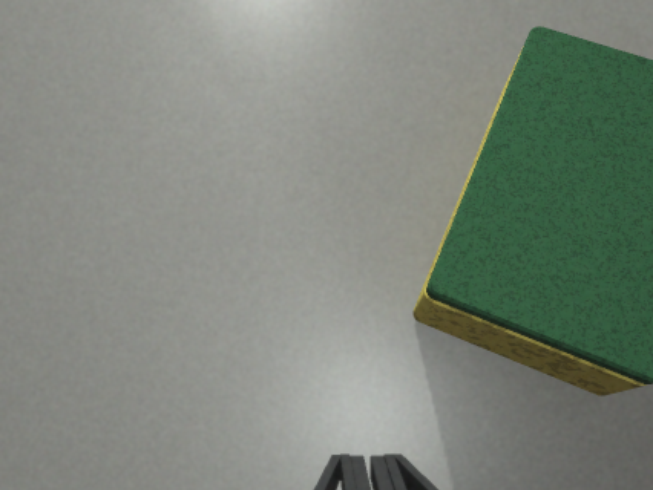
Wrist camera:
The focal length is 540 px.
Q1. Compute the depth of the sponge @ column 583, row 215 in camera coordinates.
a: 126.2 centimetres
b: 66.4 centimetres
c: 18.4 centimetres
d: 34.9 centimetres
A1. c: 18.4 centimetres

Q2. What's the as-the-crow-flies distance from pixel column 138, row 144 to the sponge @ column 583, row 215?
a: 27.4 centimetres
b: 17.8 centimetres
A2. b: 17.8 centimetres

Q3. Camera distance of pixel column 183, row 160?
a: 12.1 centimetres
b: 45.6 centimetres
c: 6.2 centimetres
d: 23.5 centimetres
A3. d: 23.5 centimetres

Q4. What's the distance between pixel column 183, row 160 and pixel column 373, row 228?
a: 18.1 centimetres
b: 12.5 centimetres
c: 8.7 centimetres
A4. c: 8.7 centimetres

Q5. What depth would a depth sensor at the camera report for pixel column 534, row 46?
a: 21.0 centimetres
b: 12.2 centimetres
A5. a: 21.0 centimetres

Q6. So which is further, pixel column 167, row 356 or pixel column 517, row 49?
a: pixel column 517, row 49
b: pixel column 167, row 356
A6. a: pixel column 517, row 49

Q7. Based on this photo, what's the distance between pixel column 36, row 277 and pixel column 517, row 49?
a: 2.8 centimetres
b: 11.4 centimetres
c: 22.9 centimetres
d: 5.6 centimetres
A7. c: 22.9 centimetres

